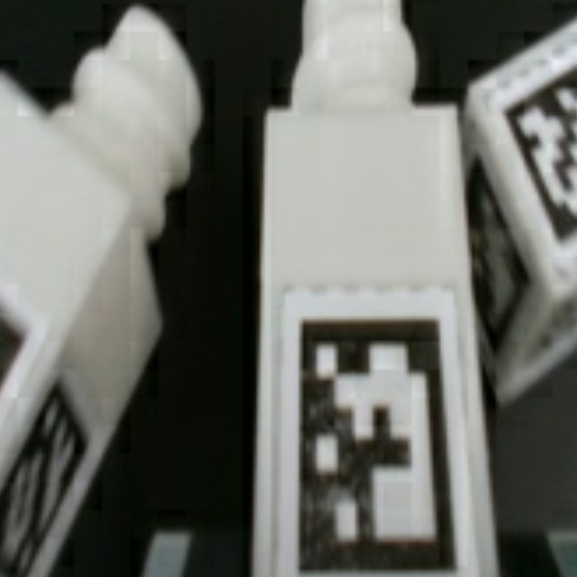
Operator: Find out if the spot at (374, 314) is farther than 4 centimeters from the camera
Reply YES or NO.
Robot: YES.
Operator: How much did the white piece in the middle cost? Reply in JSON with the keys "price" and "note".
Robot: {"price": null, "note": "The photo can't show what it cost."}
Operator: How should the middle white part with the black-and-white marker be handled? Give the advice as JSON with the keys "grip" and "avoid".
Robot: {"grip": "Hold it by the plain white sides of its block", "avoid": "Covering, scratching or peeling the printed marker"}
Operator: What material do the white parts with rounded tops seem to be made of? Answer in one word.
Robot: Plastic
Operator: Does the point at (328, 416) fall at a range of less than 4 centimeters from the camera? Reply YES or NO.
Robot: NO.
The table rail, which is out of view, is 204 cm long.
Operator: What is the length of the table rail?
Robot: The table rail is 204 cm long.
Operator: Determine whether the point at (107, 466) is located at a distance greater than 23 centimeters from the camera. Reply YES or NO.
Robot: NO.
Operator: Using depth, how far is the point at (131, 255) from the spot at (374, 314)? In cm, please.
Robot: 5.0
